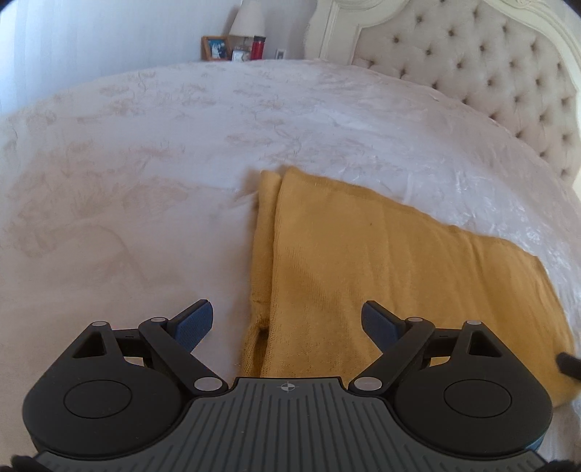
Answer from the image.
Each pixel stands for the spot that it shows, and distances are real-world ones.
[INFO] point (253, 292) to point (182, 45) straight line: 59.8 in
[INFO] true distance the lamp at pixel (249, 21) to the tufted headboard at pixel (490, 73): 49.4 in
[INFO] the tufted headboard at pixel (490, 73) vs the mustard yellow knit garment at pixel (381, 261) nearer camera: The mustard yellow knit garment
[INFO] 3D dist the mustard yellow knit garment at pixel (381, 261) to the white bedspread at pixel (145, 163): 10.3 in
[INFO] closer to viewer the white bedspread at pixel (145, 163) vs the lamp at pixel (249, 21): The white bedspread
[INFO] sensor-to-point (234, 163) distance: 11.3 in
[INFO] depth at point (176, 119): 13.7 in
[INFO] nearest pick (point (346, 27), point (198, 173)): Point (198, 173)
